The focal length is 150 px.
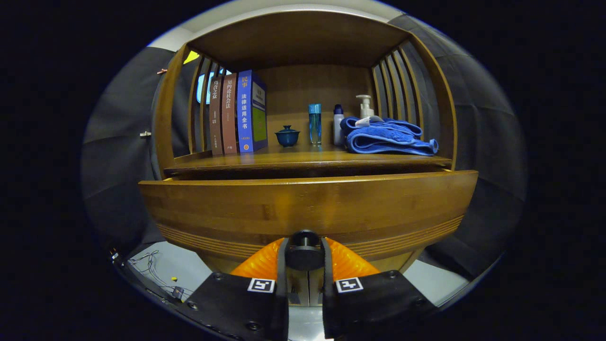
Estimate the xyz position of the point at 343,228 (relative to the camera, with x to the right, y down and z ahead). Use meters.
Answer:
(0.037, 0.060, 0.143)

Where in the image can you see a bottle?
(338, 125)

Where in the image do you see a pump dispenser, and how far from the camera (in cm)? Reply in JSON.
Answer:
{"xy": [365, 106], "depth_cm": 40.1}

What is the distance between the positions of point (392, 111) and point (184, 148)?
3.980ft

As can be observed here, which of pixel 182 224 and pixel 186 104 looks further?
pixel 186 104

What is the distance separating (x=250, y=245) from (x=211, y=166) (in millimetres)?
142

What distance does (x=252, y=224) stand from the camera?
14.3cm

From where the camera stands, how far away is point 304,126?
513 millimetres

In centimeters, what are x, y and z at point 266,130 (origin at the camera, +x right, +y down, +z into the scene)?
(-14.1, -18.7, 51.9)

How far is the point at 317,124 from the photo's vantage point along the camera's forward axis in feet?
1.391

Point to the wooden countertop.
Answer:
(284, 158)

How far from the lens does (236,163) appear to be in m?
0.209

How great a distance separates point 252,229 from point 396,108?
0.468 metres

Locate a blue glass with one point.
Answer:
(315, 124)

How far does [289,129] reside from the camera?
43.5 cm

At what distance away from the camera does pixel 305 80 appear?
18.07 inches

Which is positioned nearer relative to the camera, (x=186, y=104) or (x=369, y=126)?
(x=369, y=126)

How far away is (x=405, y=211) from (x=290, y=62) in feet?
2.015

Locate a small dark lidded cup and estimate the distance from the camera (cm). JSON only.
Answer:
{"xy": [287, 136], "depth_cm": 42.9}

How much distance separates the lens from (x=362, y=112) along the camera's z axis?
41.1 centimetres

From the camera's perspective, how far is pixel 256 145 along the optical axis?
41.3cm

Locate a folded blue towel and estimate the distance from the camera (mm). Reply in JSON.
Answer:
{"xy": [388, 137], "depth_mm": 236}

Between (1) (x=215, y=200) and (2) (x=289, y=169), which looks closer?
(1) (x=215, y=200)
